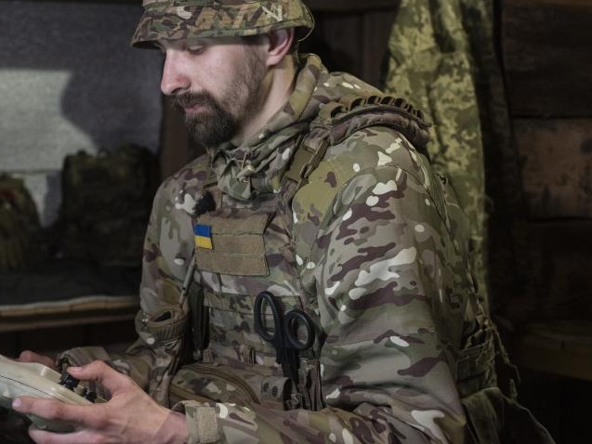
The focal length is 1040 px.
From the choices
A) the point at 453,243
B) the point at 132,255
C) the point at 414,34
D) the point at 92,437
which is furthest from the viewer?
the point at 132,255

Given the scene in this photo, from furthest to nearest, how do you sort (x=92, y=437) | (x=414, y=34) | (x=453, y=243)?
1. (x=414, y=34)
2. (x=453, y=243)
3. (x=92, y=437)

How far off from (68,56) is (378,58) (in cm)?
173

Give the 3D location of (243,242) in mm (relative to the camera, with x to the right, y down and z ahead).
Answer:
(-118, 46, 2309)

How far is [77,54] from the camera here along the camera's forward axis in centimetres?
577

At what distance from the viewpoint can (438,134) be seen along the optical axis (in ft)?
11.1

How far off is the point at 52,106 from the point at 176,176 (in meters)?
3.25

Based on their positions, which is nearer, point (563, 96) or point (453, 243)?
point (453, 243)

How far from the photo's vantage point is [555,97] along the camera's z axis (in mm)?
3672

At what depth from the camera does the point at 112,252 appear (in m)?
5.23

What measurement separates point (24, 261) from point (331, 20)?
2118 mm

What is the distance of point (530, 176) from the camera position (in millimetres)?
3632

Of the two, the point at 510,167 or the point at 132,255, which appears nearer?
the point at 510,167

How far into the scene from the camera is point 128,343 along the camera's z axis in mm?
5454

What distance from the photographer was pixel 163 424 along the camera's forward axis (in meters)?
1.84

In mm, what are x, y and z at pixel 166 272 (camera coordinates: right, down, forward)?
(-328, 129, 2640)

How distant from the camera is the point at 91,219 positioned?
543cm

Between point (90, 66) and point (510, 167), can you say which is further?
point (90, 66)

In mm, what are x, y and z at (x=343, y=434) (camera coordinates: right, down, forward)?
(82, 373, 1864)

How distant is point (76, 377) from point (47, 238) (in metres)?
3.65

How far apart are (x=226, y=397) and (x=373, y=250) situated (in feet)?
1.99

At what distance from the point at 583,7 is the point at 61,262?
293 cm

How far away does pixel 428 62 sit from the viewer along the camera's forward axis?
345cm
